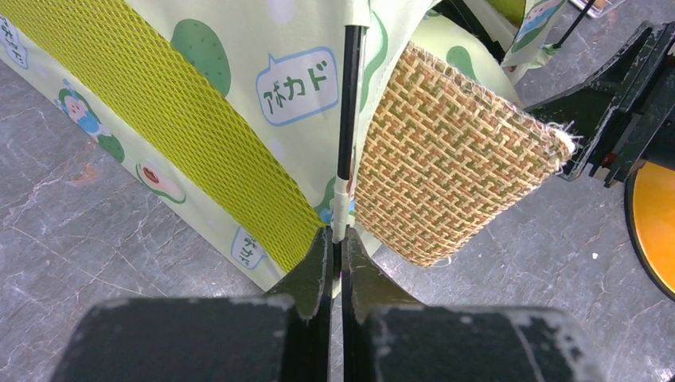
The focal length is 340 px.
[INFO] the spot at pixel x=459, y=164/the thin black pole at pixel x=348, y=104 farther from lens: The spot at pixel x=459, y=164
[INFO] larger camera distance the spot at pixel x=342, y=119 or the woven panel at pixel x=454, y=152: The woven panel at pixel x=454, y=152
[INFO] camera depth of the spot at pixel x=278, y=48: 12.8 centimeters
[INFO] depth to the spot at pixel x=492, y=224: 33.2 centimeters
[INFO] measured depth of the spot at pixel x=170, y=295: 25.9 centimeters
